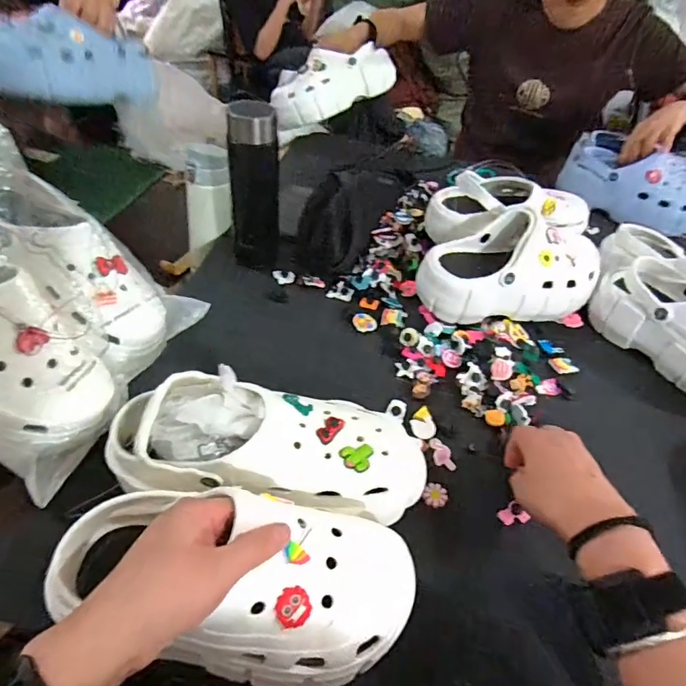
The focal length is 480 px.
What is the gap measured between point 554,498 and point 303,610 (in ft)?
0.661

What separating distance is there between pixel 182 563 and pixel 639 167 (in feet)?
3.068

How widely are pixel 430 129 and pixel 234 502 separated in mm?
2343

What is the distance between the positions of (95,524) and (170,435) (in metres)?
0.078

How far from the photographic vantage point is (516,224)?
24.49 inches

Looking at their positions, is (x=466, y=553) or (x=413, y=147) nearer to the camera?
(x=466, y=553)

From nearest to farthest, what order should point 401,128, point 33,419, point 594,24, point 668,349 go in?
point 33,419 < point 668,349 < point 594,24 < point 401,128

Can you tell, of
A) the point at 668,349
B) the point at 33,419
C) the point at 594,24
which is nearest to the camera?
the point at 33,419

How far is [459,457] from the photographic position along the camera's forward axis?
19.35 inches

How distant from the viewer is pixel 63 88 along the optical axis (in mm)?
700

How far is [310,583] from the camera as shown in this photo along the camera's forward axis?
31.7cm

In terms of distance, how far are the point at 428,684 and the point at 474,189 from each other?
22.41 inches

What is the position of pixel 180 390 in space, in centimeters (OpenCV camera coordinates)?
(-13.7, 4.0, 40.7)

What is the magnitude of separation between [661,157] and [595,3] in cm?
37.4

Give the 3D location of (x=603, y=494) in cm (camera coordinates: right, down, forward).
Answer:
(19.0, 11.0, 34.9)

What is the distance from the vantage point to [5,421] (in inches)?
15.80

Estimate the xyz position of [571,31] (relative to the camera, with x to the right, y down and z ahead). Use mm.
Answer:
(479, -653, 1006)

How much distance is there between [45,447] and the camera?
41.1 cm

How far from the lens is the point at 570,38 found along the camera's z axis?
1.029m

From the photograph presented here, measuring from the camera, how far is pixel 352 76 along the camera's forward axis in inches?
36.03

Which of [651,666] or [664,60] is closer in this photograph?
[651,666]

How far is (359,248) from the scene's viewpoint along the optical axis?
686mm

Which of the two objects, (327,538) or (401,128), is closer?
(327,538)
